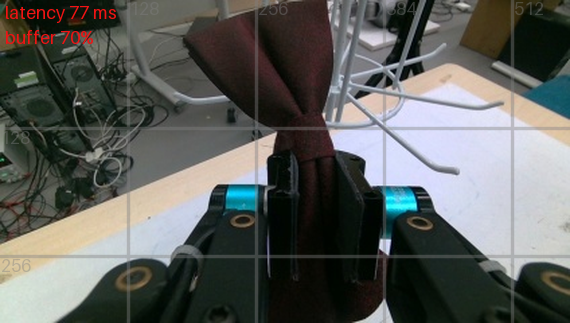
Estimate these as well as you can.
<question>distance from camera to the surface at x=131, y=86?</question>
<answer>1.719 metres</answer>
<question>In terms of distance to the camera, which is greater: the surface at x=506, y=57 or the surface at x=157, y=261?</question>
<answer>the surface at x=506, y=57</answer>
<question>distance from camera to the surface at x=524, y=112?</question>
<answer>0.543 metres</answer>
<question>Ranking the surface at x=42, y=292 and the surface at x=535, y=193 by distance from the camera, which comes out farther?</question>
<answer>the surface at x=535, y=193</answer>
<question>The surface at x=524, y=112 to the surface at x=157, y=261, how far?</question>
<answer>0.688 metres</answer>
